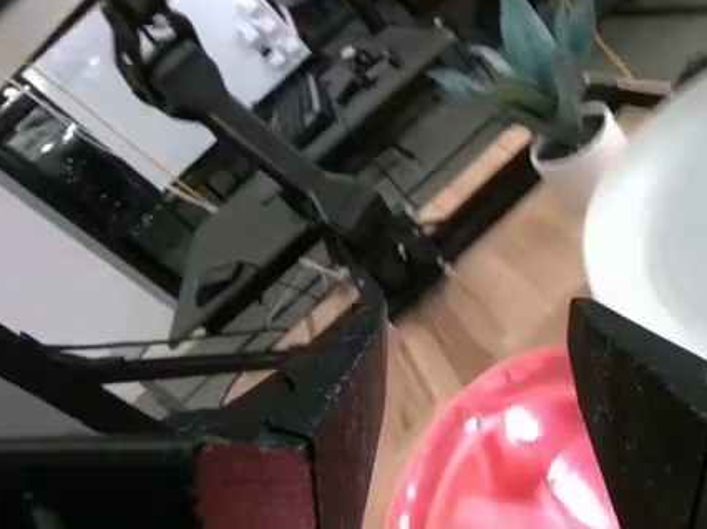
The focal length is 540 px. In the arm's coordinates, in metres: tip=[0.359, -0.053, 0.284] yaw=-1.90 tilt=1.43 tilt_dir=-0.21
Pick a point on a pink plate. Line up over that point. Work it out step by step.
Pink plate: at (502, 471)
Where the gripper would land: below the image
Error right in the image ≈ -0.079 m
Error up in the image ≈ 0.077 m
Image right, in the arm's axes = (cos(yaw), sin(yaw)) = (cos(-1.90), sin(-1.90)) = (-0.323, -0.946)
Image up, in the arm's axes = (-sin(yaw), cos(yaw)) = (0.946, -0.323)
Move = error right × image right + error up × image up = -0.079 × (-0.323, -0.946) + 0.077 × (0.946, -0.323) = (0.098, 0.050) m
New position = tip + move = (0.359, -0.053) + (0.098, 0.050) = (0.457, -0.003) m
Distance to move = √(0.098² + 0.050²) = 0.110 m
Lined up before moving (within 0.02 m)? 0.110 ≥ 0.02, so no
